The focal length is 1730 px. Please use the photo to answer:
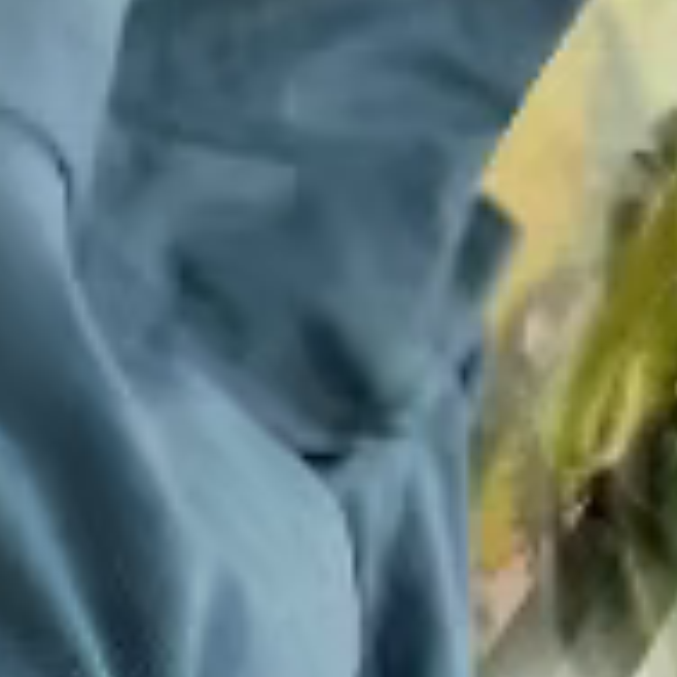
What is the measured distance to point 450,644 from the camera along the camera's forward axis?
52.9cm

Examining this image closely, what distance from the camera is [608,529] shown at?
0.80m

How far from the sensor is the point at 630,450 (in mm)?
820

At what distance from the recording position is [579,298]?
759 mm

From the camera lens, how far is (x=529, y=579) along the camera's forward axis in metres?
0.72

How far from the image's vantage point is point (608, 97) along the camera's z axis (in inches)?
30.36

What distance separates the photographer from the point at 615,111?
30.61 inches

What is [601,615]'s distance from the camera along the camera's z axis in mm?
778

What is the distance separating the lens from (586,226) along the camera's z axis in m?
0.76
